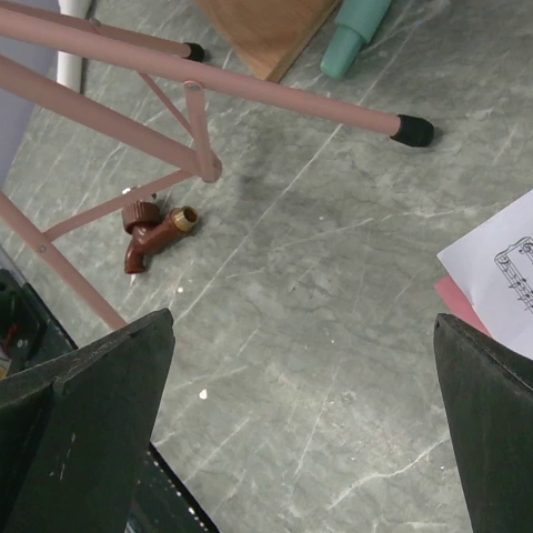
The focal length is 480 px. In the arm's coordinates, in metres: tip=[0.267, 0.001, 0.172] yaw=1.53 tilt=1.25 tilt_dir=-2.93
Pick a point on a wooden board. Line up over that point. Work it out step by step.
Wooden board: pixel (269, 28)
Where the gripper would land: (483, 363)
Gap right in the image ≈ -0.163 m
Gap up in the image ≈ 0.317 m
Image right, in the arm's axes = (cos(yaw), sin(yaw)) = (cos(1.53), sin(1.53)) = (0.041, 0.999)
Image up, in the arm's axes = (-sin(yaw), cos(yaw)) = (-0.999, 0.041)
Move = gap right × image right + gap up × image up = -0.163 × (0.041, 0.999) + 0.317 × (-0.999, 0.041) = (-0.323, -0.150) m
New position = tip + move = (0.267, 0.001) + (-0.323, -0.150) = (-0.056, -0.149) m
Distance to move = √((-0.323)² + (-0.150)²) = 0.356 m
Lined up before moving (within 0.02 m)? 0.356 ≥ 0.02, so no
